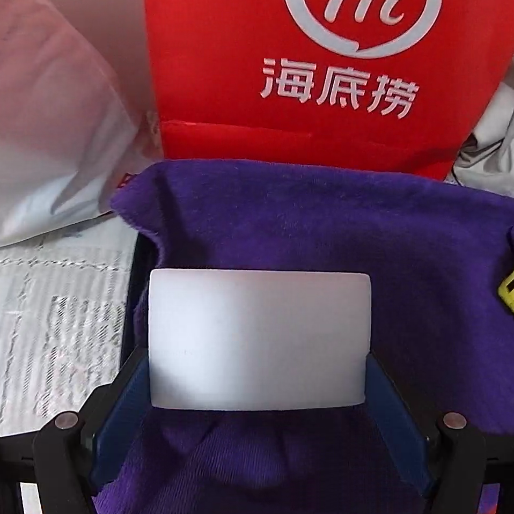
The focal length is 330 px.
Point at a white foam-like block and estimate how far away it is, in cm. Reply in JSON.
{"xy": [232, 339], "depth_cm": 10.5}
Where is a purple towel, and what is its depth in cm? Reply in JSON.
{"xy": [220, 479], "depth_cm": 13.3}
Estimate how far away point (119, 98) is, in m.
0.182
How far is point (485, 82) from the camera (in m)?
0.152
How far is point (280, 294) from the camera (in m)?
0.111
